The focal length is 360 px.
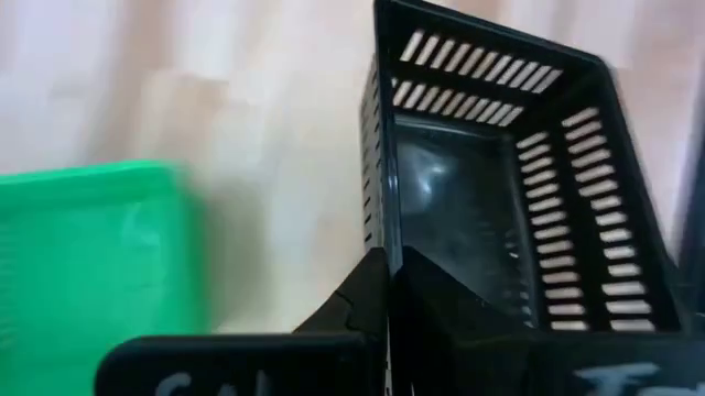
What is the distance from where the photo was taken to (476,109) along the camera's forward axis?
17.2 cm

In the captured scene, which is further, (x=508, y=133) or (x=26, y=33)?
(x=26, y=33)

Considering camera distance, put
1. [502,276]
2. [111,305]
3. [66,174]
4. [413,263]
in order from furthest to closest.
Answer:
1. [111,305]
2. [66,174]
3. [502,276]
4. [413,263]

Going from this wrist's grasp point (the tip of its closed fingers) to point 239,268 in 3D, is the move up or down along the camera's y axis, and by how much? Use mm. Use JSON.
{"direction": "down", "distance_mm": 24}

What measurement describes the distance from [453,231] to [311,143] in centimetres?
11.4

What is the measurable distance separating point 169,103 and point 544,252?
0.240 meters

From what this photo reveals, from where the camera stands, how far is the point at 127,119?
0.234 meters

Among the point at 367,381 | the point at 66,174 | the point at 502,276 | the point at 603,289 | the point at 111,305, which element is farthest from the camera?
the point at 111,305

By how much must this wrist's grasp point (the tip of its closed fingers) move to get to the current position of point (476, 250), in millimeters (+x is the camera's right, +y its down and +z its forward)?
(46, 4, 57)

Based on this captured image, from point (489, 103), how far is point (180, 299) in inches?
8.44

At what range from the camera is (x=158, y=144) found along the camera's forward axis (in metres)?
0.233

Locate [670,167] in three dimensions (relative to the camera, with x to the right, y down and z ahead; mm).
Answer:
(209, -23, 234)

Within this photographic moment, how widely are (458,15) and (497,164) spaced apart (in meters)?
0.080

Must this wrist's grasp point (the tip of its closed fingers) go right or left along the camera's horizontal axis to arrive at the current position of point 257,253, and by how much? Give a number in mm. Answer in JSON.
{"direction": "left", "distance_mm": 73}

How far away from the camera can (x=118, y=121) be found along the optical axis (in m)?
0.234

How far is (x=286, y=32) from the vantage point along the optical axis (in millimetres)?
238

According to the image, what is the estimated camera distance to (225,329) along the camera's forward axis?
0.227 meters

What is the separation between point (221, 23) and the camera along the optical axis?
0.238 m

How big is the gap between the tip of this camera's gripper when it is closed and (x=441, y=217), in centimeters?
6.5

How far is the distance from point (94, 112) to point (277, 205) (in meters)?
0.137

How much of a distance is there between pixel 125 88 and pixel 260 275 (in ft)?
0.504

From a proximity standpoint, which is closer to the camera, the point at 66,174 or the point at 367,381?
the point at 367,381

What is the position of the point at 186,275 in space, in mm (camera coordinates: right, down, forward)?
(-107, 47, 226)

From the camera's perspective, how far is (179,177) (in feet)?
0.756

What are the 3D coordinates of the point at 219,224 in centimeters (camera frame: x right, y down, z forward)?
(-8.8, 1.5, 23.0)

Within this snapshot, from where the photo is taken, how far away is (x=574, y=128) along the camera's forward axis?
15.8 cm
